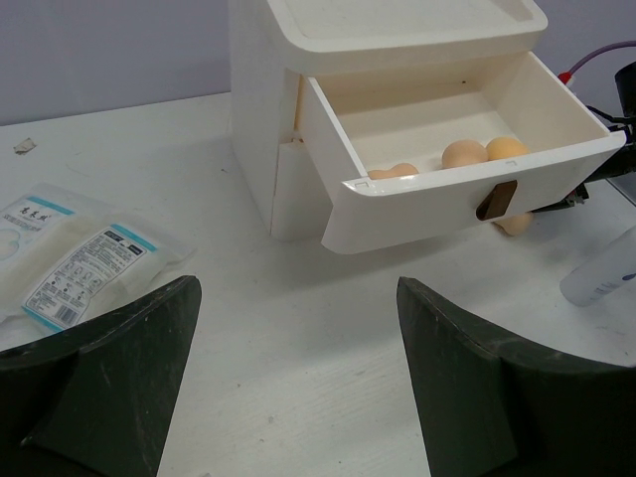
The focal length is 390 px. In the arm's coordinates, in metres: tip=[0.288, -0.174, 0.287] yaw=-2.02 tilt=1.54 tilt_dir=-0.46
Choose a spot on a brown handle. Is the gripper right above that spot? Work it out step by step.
Brown handle: pixel (493, 208)
Spot straight below the gripper: (261, 436)
Gap right in the image ≈ 0.164 m
Gap up in the image ≈ 0.134 m
Image right, in the arm's axes = (cos(yaw), sin(yaw)) = (cos(-2.02), sin(-2.02)) = (-0.434, -0.901)
Image up, in the arm's axes = (-sin(yaw), cos(yaw)) = (0.901, -0.434)
Move = gap right × image right + gap up × image up = 0.164 × (-0.434, -0.901) + 0.134 × (0.901, -0.434) = (0.050, -0.206) m
New position = tip + move = (0.288, -0.174) + (0.050, -0.206) = (0.338, -0.380) m
Distance to move = √(0.050² + (-0.206)²) = 0.212 m
Lined up (within 0.02 m)? 0.212 ≥ 0.02, so no
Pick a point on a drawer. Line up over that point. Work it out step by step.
Drawer: pixel (376, 119)
Spot straight below the gripper: (261, 436)
Gap right in the image ≈ 0.086 m
Gap up in the image ≈ 0.258 m
Image right, in the arm's axes = (cos(yaw), sin(yaw)) = (cos(-2.02), sin(-2.02)) = (-0.434, -0.901)
Image up, in the arm's axes = (-sin(yaw), cos(yaw)) = (0.901, -0.434)
Move = gap right × image right + gap up × image up = 0.086 × (-0.434, -0.901) + 0.258 × (0.901, -0.434) = (0.195, -0.189) m
New position = tip + move = (0.288, -0.174) + (0.195, -0.189) = (0.483, -0.363) m
Distance to move = √(0.195² + (-0.189)²) = 0.272 m
Lined up already (within 0.02 m)? 0.272 ≥ 0.02, so no
